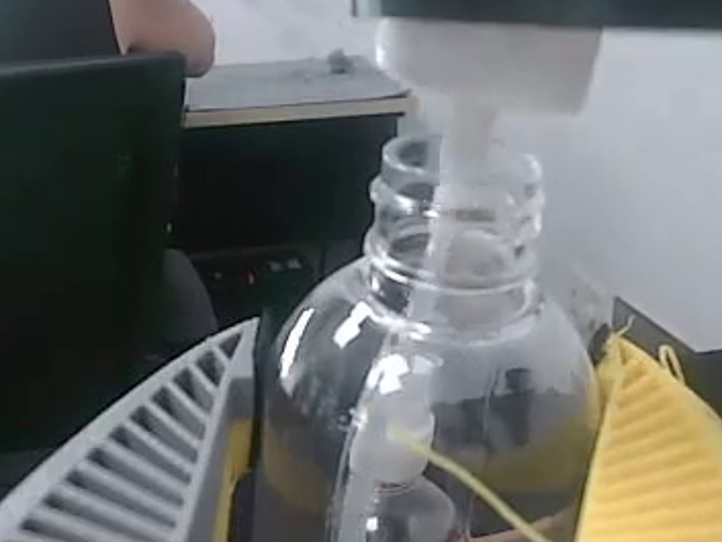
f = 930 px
Please determine how far apart pixel [181, 528] and pixel [667, 99] are. Use centimetres.
131.6 cm.

Depth-wise, pixel [117, 356] or pixel [324, 538]: which comes first?
Pixel [324, 538].

Pick the farther one: pixel [667, 99] or pixel [209, 422].
Pixel [667, 99].

Camera-to-pixel [203, 438] range, in centimetres?
10.6 cm.

distance from camera to pixel [508, 532], in centimetres?
10.8 cm.

how far away is pixel [181, 528] from the camera in this shot
Use centimetres.
9.4 cm.

